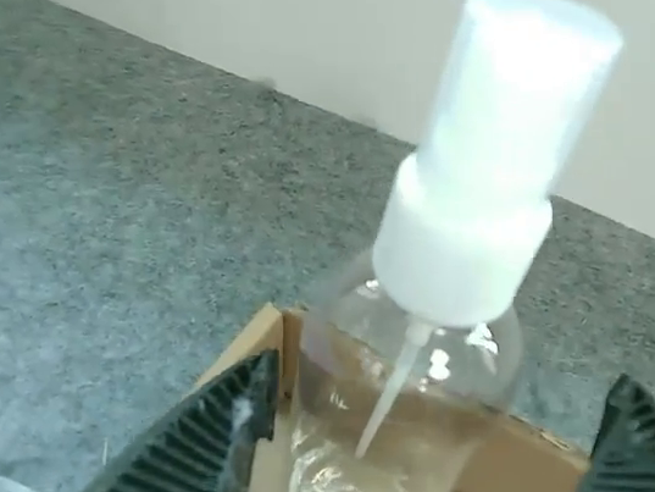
Q1. Which has the larger distance to the camera, the spot at pixel 376,221 or the spot at pixel 232,391?
A1. The spot at pixel 376,221.

Q2. I'd like to know the distance between the spot at pixel 353,115 and the spot at pixel 232,391. Measure in centimeters.
A2. About 22.2 cm.

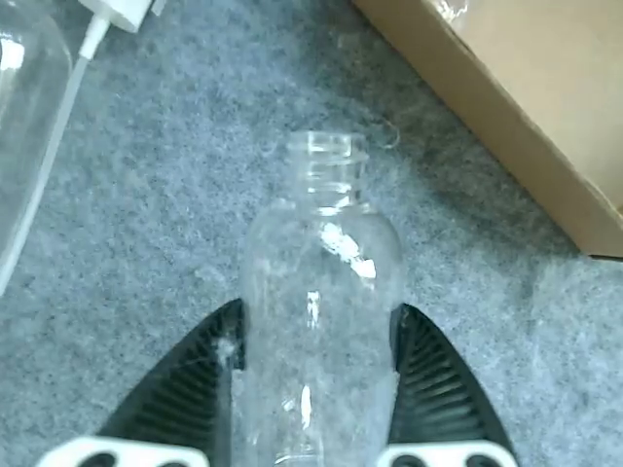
Q3. I'd like to know the distance between the spot at pixel 296,21 and the spot at pixel 490,204. Measure in centimeters.
A3. About 10.0 cm.

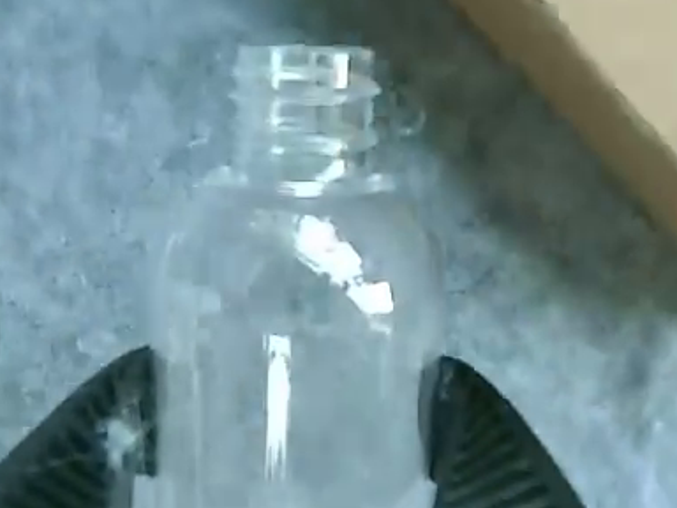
Q4. I'd like to know the distance between the spot at pixel 602,32 and the spot at pixel 126,314. Measure in centimeters.
A4. About 12.0 cm.

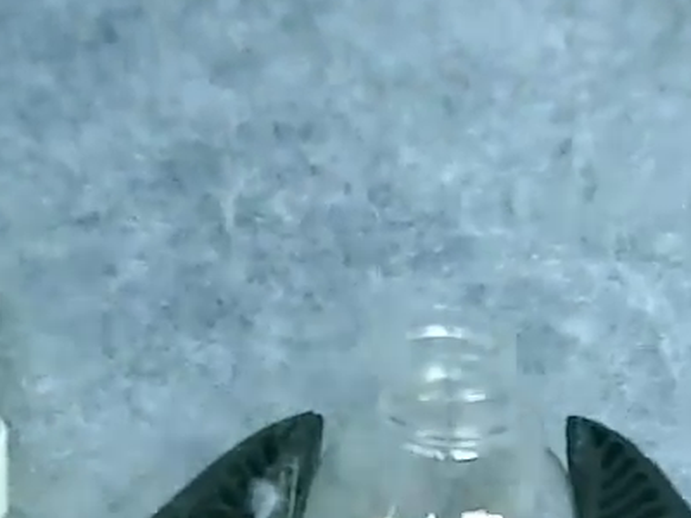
Q5. I'd like to know the distance between the spot at pixel 360,95 and the spot at pixel 263,233. Measure in centimeters.
A5. About 2.7 cm.

